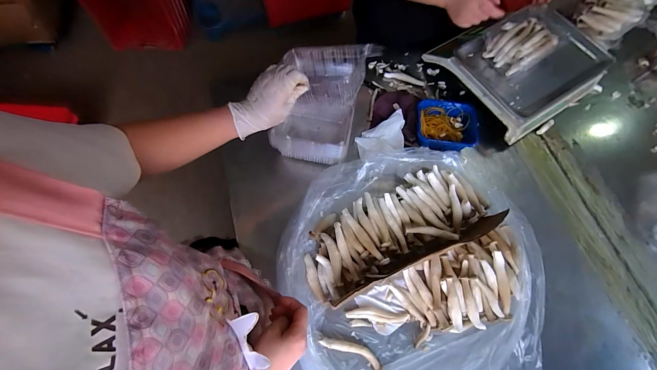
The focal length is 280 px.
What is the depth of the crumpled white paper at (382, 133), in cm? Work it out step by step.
Endpoints: (354, 139), (403, 126)
Physical size ~ 12.4 cm
Size in the image = sqrt((403 - 354)**2 + (139 - 126)**2) = 51 px
Distance = focal length * physical size / size in the image = 280 * 12.4 / 51 = 68.1 cm
